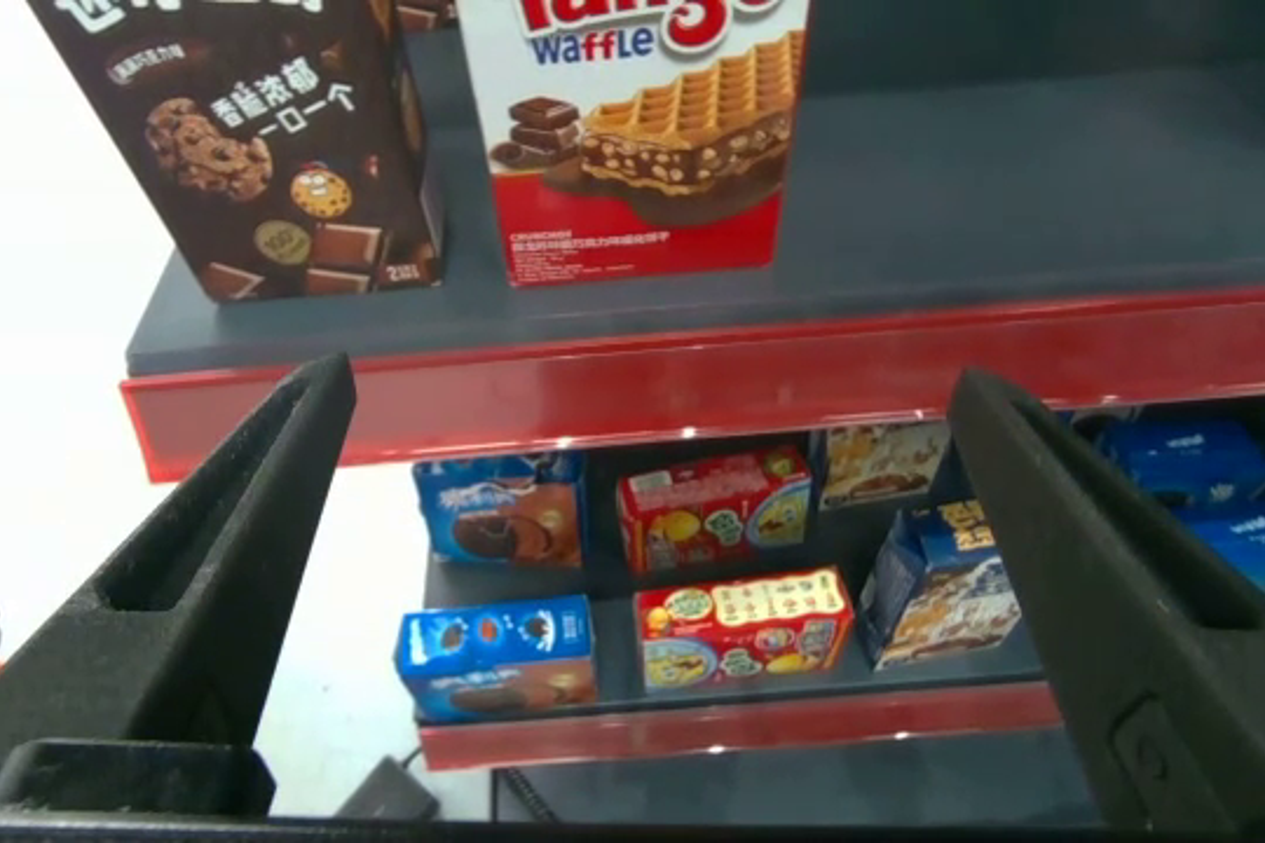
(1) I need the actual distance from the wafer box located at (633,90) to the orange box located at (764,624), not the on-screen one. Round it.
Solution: 39 centimeters
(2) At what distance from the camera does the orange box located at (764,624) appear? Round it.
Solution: 52 centimeters
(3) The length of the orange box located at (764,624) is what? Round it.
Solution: 15 centimeters
